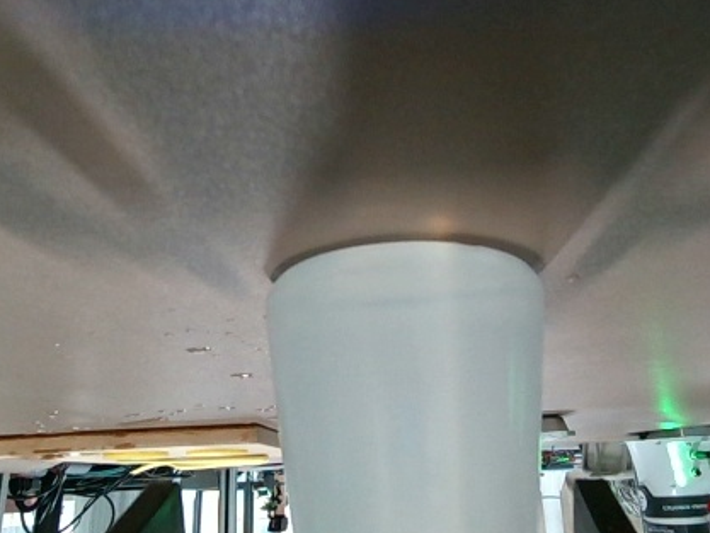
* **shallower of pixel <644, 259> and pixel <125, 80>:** pixel <125, 80>
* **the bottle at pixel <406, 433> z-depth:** 0.141 m
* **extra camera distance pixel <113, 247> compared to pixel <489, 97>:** 0.055 m
